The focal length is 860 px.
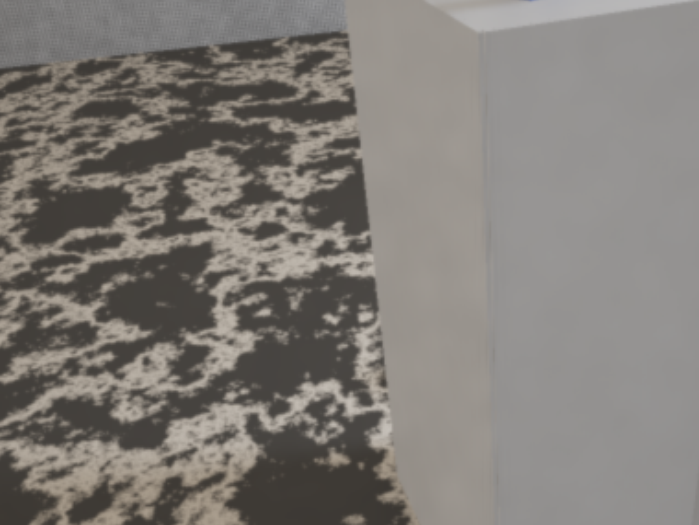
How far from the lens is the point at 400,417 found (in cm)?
107.0

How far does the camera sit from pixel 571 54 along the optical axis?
1.853 feet

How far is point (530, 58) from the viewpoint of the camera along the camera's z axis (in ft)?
1.834

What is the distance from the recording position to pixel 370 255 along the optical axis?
69.01 inches

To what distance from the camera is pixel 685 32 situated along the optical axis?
579mm

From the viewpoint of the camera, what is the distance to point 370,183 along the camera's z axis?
0.943 m

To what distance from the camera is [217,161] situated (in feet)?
7.510

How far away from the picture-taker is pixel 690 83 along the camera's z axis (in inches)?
23.56
